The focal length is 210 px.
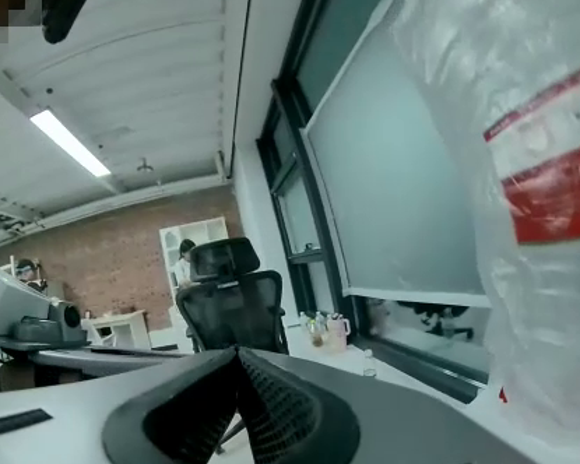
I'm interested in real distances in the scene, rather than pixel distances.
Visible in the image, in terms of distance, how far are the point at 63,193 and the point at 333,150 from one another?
12.364 feet

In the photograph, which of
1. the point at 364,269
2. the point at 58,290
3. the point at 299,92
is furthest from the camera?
the point at 58,290

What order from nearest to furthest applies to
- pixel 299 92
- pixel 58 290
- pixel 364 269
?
pixel 364 269, pixel 299 92, pixel 58 290

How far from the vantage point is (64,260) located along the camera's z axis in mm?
2261

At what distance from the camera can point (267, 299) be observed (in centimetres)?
99.6

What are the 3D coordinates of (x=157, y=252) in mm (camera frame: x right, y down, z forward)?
(-2083, 301, 2893)

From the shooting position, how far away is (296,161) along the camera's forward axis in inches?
68.55

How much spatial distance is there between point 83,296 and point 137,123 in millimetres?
2886

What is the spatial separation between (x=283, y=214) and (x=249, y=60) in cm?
153.5

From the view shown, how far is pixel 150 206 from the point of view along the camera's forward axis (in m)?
2.96

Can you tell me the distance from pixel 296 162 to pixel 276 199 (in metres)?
0.75

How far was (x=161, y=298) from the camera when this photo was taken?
2792 millimetres

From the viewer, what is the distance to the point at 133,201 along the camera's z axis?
2.76 meters

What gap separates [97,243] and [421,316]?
4.11 metres

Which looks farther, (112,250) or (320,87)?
(112,250)

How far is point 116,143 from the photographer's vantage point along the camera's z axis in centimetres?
190.3

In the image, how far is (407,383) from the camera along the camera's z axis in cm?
84.2

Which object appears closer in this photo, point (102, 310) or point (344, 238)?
point (344, 238)

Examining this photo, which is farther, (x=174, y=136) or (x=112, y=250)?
(x=112, y=250)

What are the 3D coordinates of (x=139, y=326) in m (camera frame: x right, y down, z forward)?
(-2.167, 1.388, 2.392)

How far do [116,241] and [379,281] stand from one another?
360.7cm

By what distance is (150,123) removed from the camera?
1900mm

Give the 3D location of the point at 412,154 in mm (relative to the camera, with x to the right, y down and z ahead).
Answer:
(518, -322, 839)
